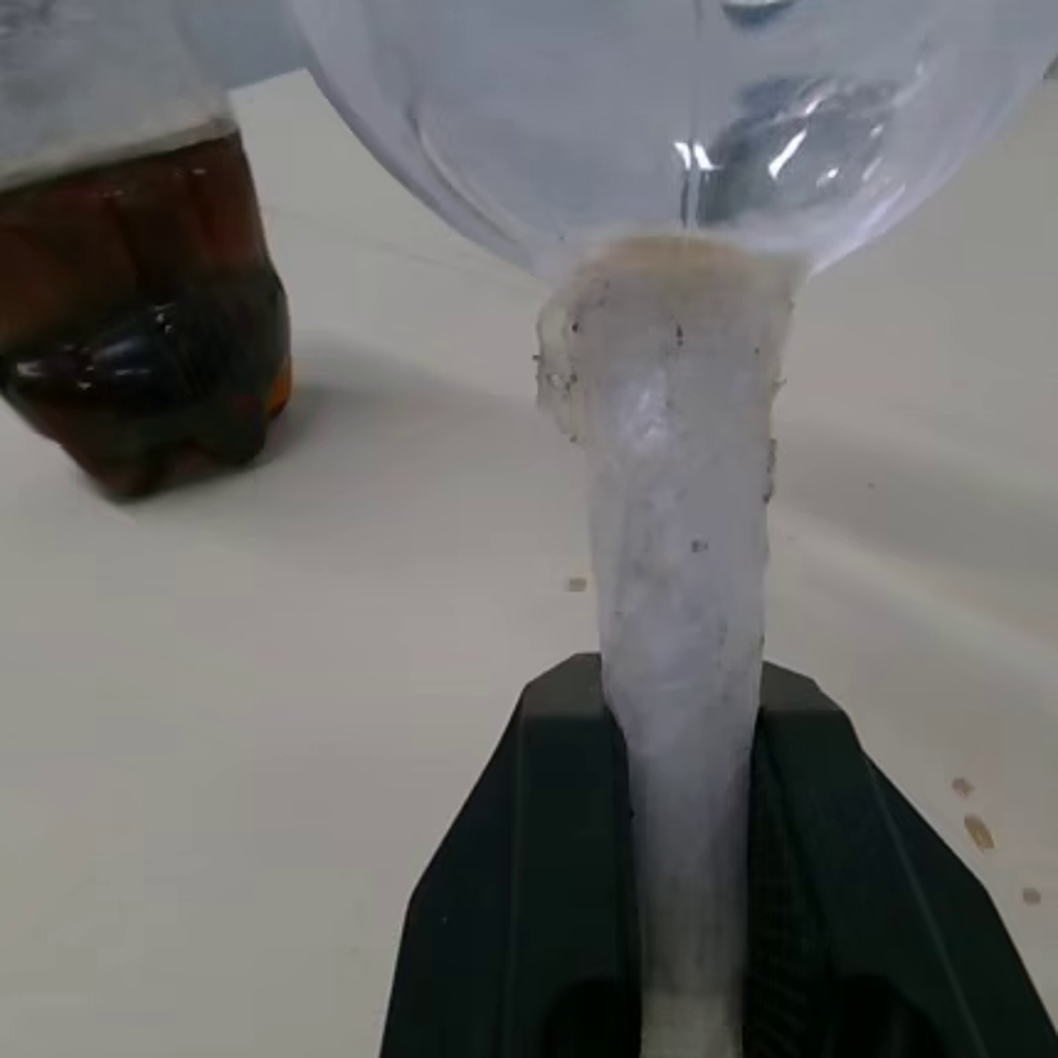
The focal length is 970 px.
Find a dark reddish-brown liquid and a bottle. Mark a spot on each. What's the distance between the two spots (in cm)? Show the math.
Dark reddish-brown liquid: pixel (117, 297), depth ≈ 21.1 cm
Bottle: pixel (53, 141), depth ≈ 19.4 cm
Gap across the image ≈ 2.7 cm
Depth gap = 21.1 − 19.4 = 1.7 cm
Straight-line distance = √(gap across the image² + depth gap²) = √(2.7² + 1.7²) = 3.2 cm
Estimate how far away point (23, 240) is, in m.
0.20
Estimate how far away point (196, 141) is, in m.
0.21
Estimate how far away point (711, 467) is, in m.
0.07
